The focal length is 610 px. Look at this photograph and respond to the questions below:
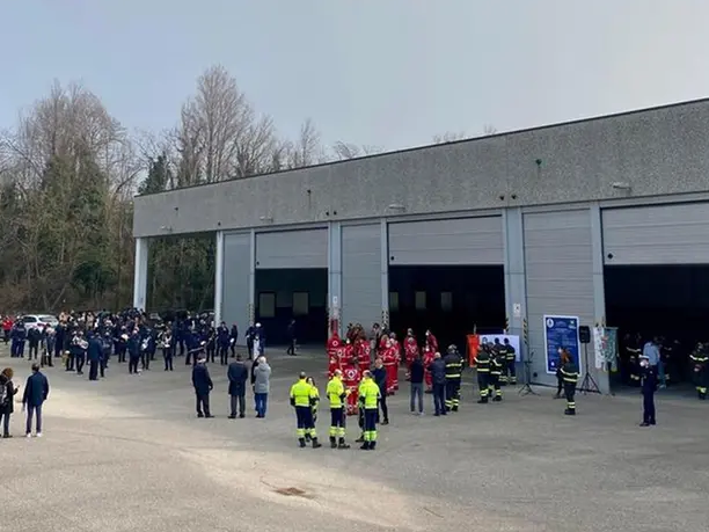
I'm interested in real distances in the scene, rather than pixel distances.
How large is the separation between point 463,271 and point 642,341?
12810 millimetres

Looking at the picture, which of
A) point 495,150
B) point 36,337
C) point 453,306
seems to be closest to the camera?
point 495,150

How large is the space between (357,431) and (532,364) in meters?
8.34

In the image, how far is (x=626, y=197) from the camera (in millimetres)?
17654

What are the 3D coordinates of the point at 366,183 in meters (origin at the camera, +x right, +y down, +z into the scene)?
(0.48, -3.25, 24.13)

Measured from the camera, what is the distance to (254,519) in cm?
752

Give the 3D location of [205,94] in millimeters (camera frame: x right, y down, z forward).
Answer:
(-13499, -15540, 55279)

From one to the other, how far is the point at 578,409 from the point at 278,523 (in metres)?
10.5

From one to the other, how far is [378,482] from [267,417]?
5820mm

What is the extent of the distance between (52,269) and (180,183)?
12.8m

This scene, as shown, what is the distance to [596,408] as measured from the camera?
15.7 meters

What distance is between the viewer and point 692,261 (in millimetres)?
16541

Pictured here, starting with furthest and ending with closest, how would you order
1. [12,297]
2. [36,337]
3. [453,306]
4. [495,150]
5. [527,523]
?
[12,297] > [453,306] > [36,337] > [495,150] > [527,523]

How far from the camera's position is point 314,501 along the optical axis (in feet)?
27.8

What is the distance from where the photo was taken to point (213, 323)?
102 ft

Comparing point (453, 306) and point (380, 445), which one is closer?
point (380, 445)

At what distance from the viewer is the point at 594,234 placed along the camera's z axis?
1816 centimetres

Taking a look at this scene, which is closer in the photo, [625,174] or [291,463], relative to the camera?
[291,463]

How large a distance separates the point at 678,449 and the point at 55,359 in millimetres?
24283

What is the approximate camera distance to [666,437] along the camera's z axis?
40.7 ft

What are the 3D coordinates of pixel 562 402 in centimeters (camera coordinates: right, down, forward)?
(565, 372, 1668)

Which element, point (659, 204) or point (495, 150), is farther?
point (495, 150)

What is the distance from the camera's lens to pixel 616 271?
28399mm
